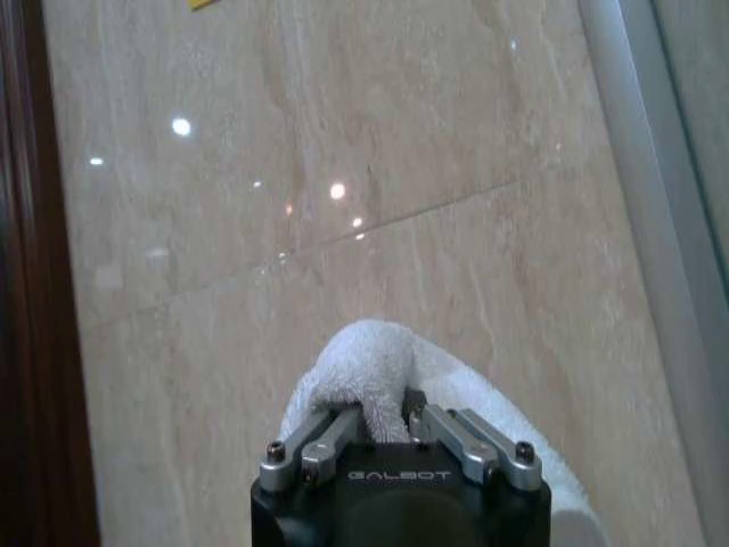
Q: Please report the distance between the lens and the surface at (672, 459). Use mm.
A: about 320 millimeters
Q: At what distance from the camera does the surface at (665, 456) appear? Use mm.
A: about 320 millimeters
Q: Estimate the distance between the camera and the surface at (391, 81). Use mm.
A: about 371 millimeters
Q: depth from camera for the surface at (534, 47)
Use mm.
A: about 355 millimeters
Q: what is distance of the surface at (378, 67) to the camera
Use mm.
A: about 373 millimeters
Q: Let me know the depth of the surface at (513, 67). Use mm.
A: about 357 millimeters
